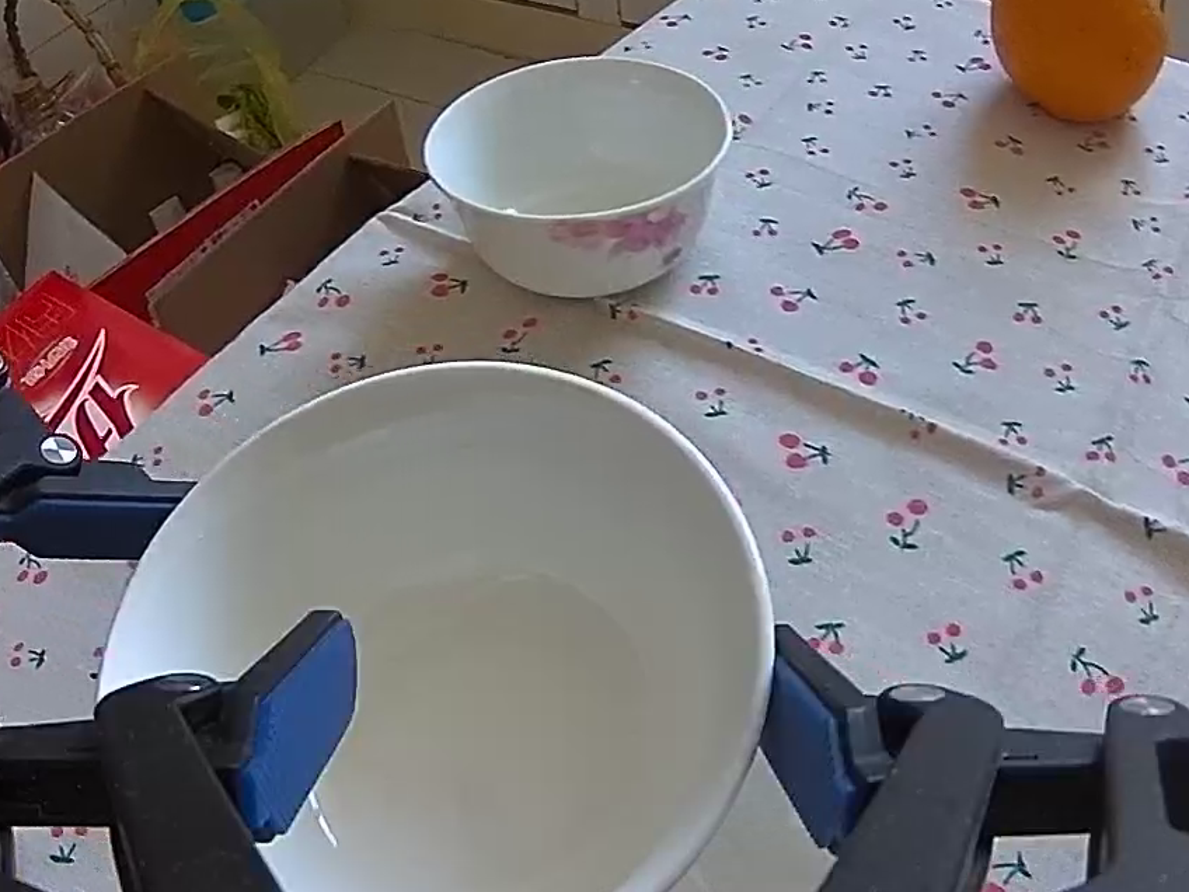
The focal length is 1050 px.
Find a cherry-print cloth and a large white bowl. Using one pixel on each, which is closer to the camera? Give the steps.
Cherry-print cloth: at (1057, 414), depth ≈ 31.6 cm
Large white bowl: at (574, 167), depth ≈ 41.4 cm
Depths: 31.6 < 41.4
Answer: cherry-print cloth
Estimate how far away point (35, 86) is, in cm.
119.6
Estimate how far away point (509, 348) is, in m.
0.373
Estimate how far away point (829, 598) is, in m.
0.287
